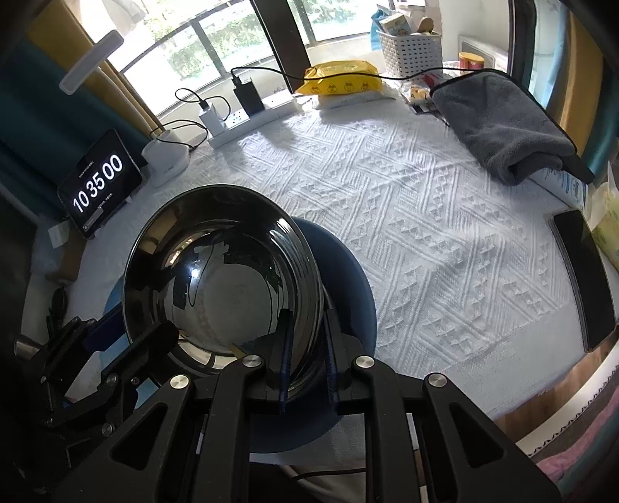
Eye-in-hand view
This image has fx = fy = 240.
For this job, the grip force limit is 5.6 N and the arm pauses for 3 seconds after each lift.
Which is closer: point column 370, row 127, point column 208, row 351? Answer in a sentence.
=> Between point column 370, row 127 and point column 208, row 351, the one closer to the camera is point column 208, row 351.
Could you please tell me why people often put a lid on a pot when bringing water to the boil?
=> A lid traps heat and steam, so the water boils sooner and less energy is used.
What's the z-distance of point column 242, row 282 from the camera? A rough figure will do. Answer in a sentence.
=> The range from the camera to point column 242, row 282 is 151 mm.
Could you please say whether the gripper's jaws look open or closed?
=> The gripper's jaws look slightly open, with a gap between them.
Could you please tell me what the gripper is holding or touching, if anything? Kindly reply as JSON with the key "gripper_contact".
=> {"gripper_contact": "shiny metal bowl"}
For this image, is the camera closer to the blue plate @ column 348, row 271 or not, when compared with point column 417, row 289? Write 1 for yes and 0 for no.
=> 1
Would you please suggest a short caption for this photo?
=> Gripper at work on a household table
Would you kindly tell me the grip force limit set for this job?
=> The grip force limit is 5.6 N.
